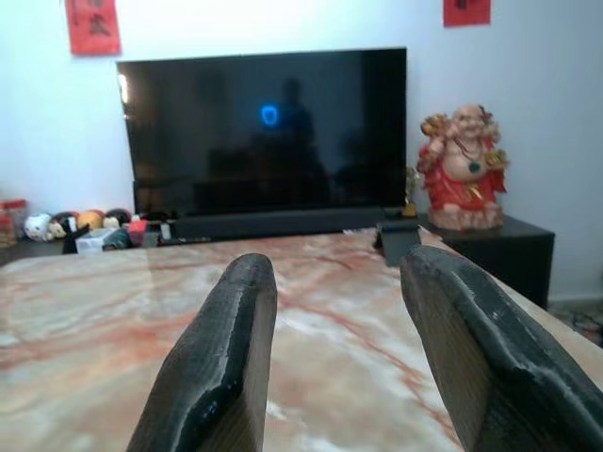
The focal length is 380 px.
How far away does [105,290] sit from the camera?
59.0 cm

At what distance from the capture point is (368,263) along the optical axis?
63.9 centimetres

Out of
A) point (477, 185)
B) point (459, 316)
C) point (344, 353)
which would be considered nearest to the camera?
point (459, 316)

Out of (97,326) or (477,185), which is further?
(477,185)

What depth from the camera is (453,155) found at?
1396 millimetres

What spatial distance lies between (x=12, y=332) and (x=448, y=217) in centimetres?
129.8

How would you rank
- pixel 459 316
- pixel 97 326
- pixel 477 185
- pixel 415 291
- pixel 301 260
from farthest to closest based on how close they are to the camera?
pixel 477 185, pixel 301 260, pixel 97 326, pixel 415 291, pixel 459 316

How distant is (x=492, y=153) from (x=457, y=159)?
132mm

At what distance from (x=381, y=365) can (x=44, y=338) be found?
0.393m

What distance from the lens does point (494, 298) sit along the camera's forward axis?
0.228ft

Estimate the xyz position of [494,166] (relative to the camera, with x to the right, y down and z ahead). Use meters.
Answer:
(0.705, -0.194, 1.381)

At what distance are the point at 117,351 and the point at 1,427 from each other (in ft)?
0.369

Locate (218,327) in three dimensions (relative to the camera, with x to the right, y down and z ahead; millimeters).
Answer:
(-14, 19, 66)

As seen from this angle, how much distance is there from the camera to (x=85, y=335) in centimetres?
45.0

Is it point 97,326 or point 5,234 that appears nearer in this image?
point 97,326

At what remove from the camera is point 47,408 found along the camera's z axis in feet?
1.075

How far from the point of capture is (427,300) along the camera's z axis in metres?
0.086

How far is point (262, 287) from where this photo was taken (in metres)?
0.081

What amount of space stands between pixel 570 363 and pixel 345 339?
1.174 ft

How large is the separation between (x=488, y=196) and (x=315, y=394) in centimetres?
131.7

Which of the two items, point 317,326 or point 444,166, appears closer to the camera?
point 317,326

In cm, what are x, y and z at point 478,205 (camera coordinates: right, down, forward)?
(65.0, -5.0, 139.0)

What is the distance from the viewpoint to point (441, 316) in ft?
0.255
